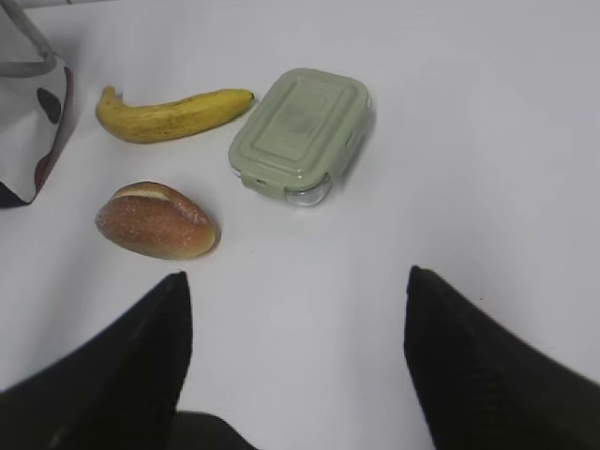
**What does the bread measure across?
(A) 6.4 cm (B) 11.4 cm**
A

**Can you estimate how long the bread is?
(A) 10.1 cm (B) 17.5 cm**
A

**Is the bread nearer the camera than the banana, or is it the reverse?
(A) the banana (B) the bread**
B

